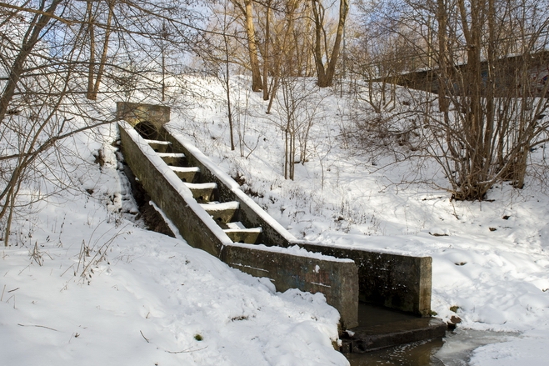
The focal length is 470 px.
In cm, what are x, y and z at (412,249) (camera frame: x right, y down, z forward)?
(239, 115, 793)

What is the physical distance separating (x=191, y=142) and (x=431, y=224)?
622cm

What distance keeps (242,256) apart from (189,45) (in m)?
3.17

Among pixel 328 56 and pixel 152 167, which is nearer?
pixel 152 167

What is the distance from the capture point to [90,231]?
24.1ft

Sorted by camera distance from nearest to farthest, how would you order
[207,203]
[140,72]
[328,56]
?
[140,72] < [207,203] < [328,56]

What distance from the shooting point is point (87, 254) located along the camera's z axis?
511 centimetres

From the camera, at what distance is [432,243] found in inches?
321

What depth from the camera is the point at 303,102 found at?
1628 centimetres

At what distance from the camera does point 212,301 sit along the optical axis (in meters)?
4.93

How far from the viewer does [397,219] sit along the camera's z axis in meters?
10.2

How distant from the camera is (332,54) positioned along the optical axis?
66.5 ft

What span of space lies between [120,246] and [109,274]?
4.51 ft

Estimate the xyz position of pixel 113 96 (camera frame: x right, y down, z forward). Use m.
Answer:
(-2.01, -1.08, 5.99)

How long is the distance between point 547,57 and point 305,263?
310 inches

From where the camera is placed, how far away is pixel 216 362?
3.93m

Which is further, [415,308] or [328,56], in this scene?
[328,56]

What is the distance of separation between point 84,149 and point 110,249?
5.83 metres

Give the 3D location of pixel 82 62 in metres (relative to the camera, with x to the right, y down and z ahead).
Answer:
(-1.74, -1.09, 4.35)

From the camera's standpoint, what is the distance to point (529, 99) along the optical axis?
10.1 metres

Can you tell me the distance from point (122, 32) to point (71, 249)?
107 inches

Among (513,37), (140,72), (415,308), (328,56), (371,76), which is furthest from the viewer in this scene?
(328,56)

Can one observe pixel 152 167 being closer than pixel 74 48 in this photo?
No
